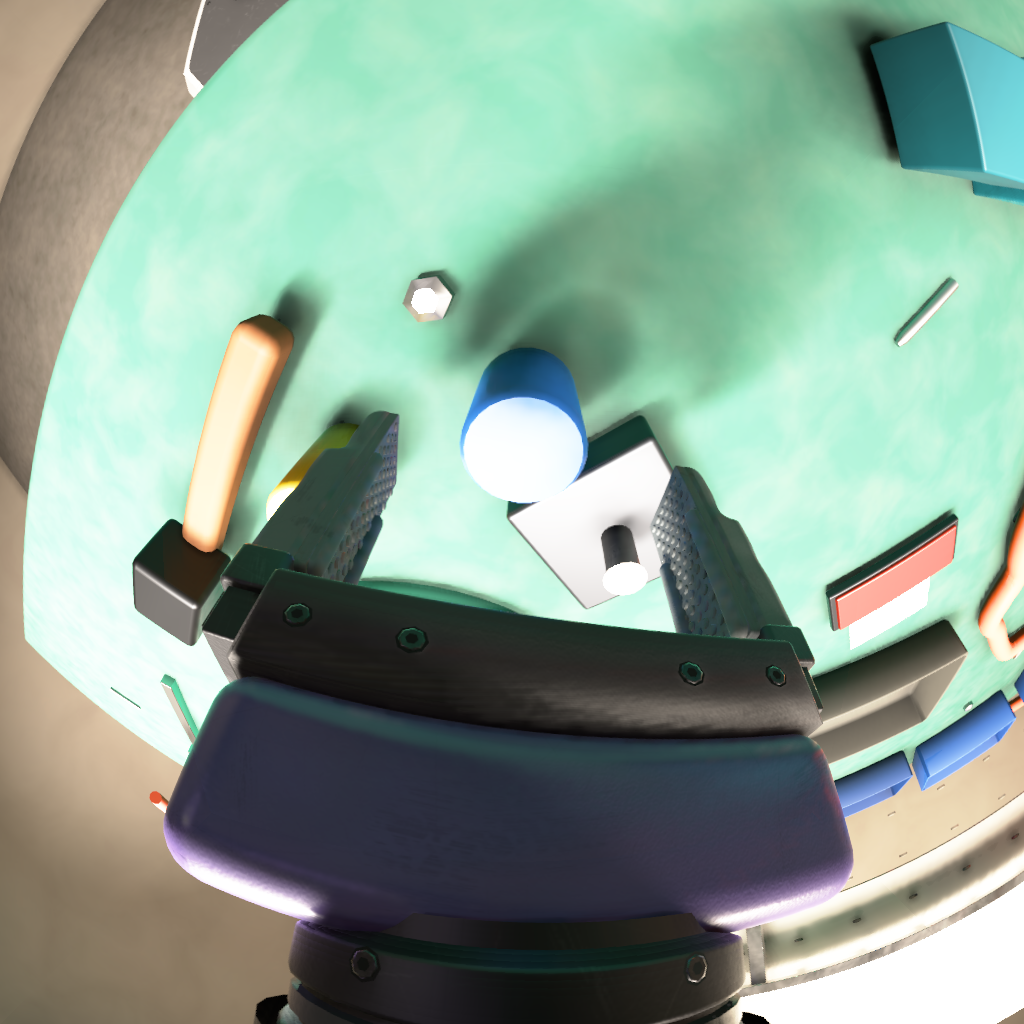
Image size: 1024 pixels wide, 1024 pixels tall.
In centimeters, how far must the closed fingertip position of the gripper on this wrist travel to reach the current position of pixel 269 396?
13.0

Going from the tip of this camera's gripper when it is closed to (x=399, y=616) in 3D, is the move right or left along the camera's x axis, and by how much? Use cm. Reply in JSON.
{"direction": "left", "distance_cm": 2.4}

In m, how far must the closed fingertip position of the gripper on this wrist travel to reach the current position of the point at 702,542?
0.063

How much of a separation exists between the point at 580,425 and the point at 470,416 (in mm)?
38

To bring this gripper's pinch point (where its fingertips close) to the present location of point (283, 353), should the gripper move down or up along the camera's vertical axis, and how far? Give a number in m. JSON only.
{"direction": "up", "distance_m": 0.054}

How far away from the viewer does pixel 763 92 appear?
108mm

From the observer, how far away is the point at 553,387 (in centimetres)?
15.3

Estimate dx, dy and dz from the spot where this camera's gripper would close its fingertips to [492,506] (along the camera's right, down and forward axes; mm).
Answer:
(-18, 11, 90)

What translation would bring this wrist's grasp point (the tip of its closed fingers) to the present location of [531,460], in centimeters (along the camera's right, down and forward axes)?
(-0.1, -0.5, 0.4)

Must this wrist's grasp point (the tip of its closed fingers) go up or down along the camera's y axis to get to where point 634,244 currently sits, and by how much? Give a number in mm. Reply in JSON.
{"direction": "up", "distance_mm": 100}

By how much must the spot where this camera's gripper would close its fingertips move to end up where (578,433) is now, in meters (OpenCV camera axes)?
(0.015, -0.013, -0.003)

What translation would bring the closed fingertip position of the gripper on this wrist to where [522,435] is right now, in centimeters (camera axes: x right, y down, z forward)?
(-0.4, -1.3, -0.1)

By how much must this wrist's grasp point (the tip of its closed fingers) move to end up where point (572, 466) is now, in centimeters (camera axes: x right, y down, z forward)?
(1.4, -0.3, 0.5)

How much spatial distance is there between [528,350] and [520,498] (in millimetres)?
69

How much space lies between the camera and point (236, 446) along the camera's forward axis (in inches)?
7.18

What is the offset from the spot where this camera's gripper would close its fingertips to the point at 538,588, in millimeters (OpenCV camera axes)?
(9, 62, 124)

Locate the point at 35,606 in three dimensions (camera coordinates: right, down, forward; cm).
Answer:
(-74.3, 14.7, 39.5)

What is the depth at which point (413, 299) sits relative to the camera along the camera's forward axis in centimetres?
16.9

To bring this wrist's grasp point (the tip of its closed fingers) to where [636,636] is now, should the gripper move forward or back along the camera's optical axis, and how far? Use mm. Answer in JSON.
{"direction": "back", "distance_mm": 85}

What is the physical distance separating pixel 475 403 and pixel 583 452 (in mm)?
42
